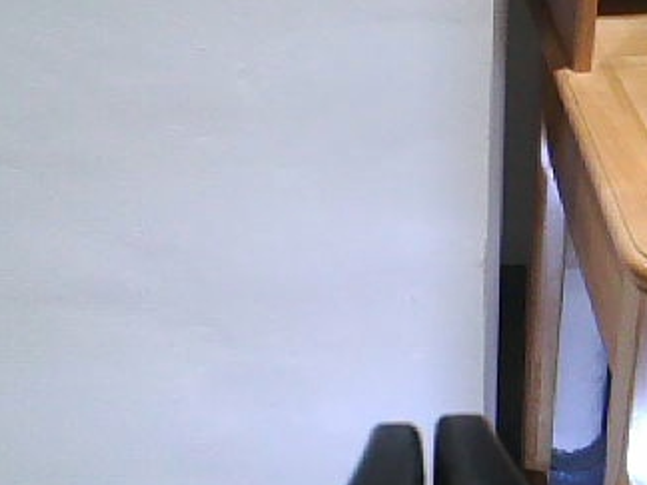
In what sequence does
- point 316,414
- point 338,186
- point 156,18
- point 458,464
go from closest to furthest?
point 458,464, point 156,18, point 338,186, point 316,414

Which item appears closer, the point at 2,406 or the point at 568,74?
the point at 568,74

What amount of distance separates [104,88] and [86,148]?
56mm

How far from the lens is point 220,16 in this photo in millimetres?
769

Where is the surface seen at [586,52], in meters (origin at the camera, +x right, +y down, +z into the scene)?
(0.207, -0.150, 0.770)

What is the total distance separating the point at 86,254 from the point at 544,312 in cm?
51.6

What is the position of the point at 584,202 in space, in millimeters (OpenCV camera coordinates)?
(180, -27, 673)

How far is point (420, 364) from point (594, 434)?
0.453 m

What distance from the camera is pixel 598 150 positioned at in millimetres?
650

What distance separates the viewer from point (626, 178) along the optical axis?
1.993 ft

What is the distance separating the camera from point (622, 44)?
0.823 meters

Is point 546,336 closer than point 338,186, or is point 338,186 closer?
point 338,186

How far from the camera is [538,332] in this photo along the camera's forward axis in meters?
1.137

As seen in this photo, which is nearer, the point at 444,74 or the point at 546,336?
the point at 444,74

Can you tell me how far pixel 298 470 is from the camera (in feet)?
3.244

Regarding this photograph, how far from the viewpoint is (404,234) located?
85.3 cm

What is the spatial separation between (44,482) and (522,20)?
0.652 m

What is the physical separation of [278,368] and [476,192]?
25.4cm

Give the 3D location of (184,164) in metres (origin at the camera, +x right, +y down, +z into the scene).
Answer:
(-0.114, -0.064, 0.834)

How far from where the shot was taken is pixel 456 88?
30.85 inches

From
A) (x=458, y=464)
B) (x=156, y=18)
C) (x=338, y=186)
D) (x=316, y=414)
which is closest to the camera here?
(x=458, y=464)

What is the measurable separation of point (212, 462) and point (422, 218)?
336 millimetres

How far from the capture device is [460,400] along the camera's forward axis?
936 mm
